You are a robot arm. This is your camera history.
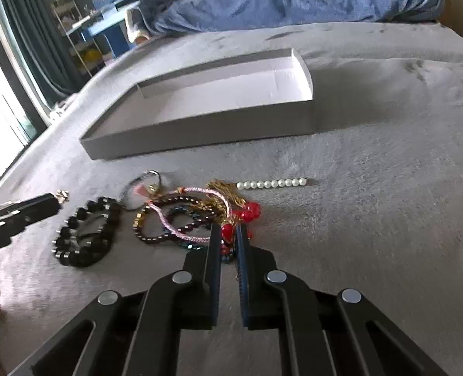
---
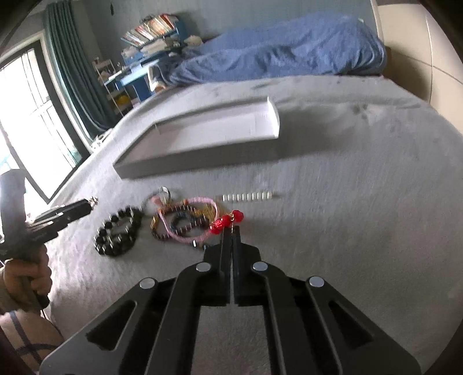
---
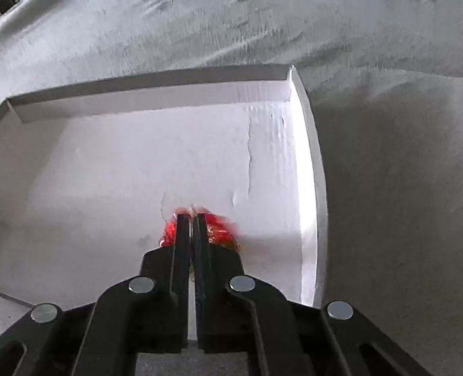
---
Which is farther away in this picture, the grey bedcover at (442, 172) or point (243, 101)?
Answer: point (243, 101)
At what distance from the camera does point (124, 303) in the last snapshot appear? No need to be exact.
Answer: 7 cm
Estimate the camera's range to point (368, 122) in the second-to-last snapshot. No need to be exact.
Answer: 25 cm
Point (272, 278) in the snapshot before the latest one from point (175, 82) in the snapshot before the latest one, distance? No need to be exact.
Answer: 114 cm
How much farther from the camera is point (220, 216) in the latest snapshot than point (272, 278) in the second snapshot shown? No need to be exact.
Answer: 12 cm
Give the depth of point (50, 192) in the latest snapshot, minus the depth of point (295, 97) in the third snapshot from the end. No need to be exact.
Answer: -5 cm
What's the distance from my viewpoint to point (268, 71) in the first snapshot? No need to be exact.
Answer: 34 cm
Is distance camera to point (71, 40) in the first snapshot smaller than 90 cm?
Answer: no
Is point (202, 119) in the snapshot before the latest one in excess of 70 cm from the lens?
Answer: no
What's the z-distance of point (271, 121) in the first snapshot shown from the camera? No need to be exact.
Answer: 21 cm
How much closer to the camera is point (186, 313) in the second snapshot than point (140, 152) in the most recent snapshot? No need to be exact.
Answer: 18 cm
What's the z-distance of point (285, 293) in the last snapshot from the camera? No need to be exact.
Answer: 16 cm
